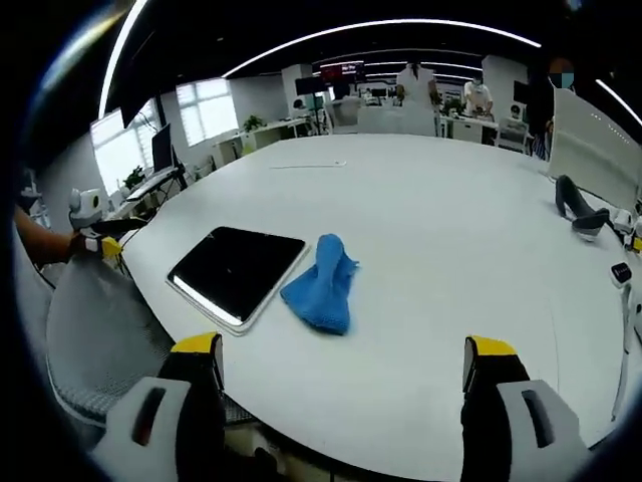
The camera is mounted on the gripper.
<question>From where this photo was taken, how far away is the point at (x=348, y=392)? Use centimetres.</question>
<answer>Approx. 14.1 centimeters.</answer>
<question>I want to know how far the cloth at (x=321, y=284) is from the point at (x=201, y=156). Use centimetres. (Use 'n/a' if it's out of view.)</question>
<answer>Approx. 492.8 centimeters.</answer>
